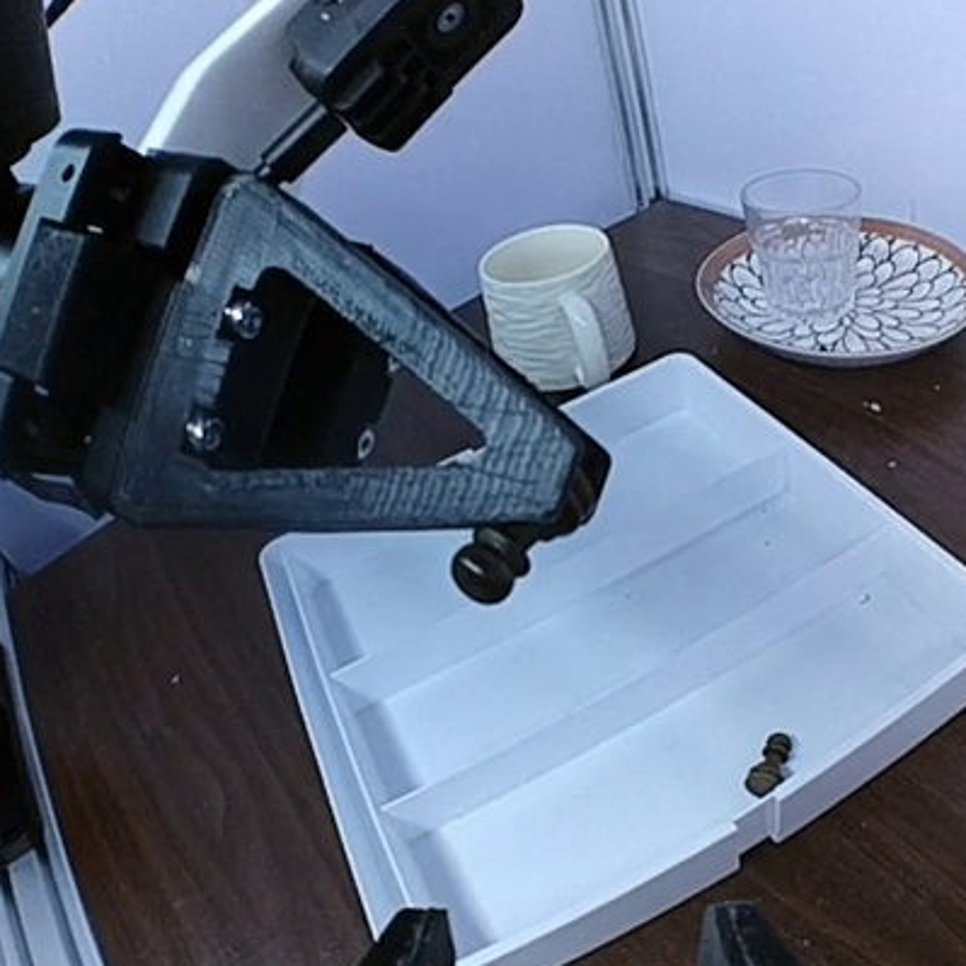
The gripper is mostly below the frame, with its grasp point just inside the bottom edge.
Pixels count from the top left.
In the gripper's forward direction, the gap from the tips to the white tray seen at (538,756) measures 20.3cm.
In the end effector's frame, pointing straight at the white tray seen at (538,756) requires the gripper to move down.
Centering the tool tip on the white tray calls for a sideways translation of 1.3cm to the left.
